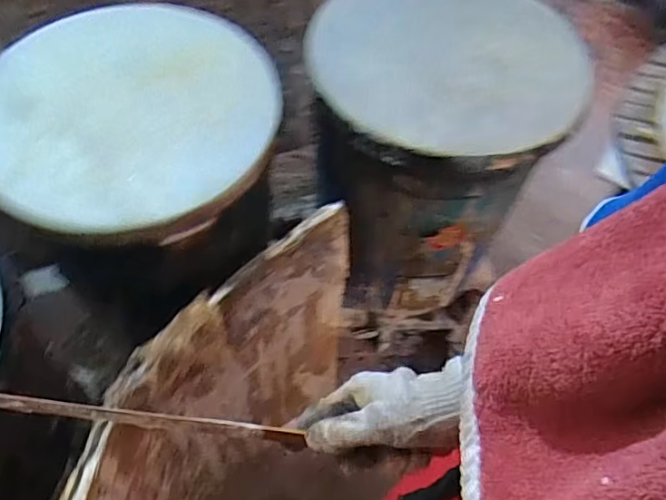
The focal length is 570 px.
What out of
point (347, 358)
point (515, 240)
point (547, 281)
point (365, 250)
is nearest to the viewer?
point (547, 281)

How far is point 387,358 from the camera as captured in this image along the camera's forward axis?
5.014 feet

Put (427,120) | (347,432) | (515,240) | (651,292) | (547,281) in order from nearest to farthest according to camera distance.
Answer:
(651,292) < (547,281) < (347,432) < (427,120) < (515,240)

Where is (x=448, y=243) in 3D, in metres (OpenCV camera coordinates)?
(0.184, -0.010, 0.926)

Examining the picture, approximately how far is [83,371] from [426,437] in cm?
77.5

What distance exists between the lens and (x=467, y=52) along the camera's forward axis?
0.813 meters

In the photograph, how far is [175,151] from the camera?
72.3 centimetres

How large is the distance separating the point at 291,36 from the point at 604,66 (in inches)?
66.08

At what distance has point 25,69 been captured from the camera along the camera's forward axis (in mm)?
762

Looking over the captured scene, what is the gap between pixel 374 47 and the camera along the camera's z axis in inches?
31.50

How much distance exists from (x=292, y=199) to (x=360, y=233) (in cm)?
37.9

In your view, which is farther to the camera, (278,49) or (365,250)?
(278,49)

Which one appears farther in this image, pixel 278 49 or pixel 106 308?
pixel 278 49

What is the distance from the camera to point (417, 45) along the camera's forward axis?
0.808m

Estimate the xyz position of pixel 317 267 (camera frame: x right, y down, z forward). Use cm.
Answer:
(-2.4, 2.5, 83.7)

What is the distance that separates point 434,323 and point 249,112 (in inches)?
31.01

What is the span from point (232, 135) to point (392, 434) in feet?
1.515

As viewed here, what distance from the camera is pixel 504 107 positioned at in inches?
30.31

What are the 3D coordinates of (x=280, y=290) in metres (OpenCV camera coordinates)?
(-0.076, 0.059, 0.828)

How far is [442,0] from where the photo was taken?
866 millimetres

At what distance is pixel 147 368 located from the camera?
0.641m

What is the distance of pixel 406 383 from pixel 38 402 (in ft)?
1.010

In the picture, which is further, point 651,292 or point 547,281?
point 547,281
